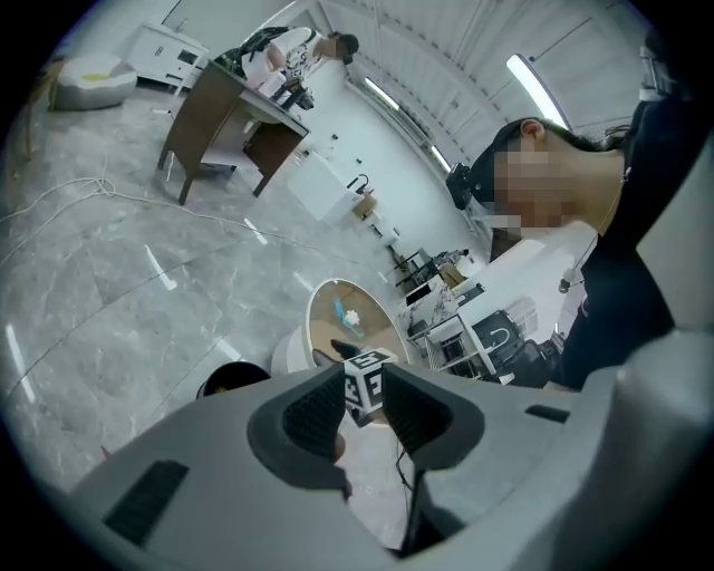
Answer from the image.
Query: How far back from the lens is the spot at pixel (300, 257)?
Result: 133.5 centimetres from the camera.
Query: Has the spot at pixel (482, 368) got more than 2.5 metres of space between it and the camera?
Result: Nope
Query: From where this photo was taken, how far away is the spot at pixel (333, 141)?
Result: I'd estimate 414.0 centimetres.
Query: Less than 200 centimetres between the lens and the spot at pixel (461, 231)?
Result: Nope
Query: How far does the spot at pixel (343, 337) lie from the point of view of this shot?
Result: Approximately 55.0 centimetres.
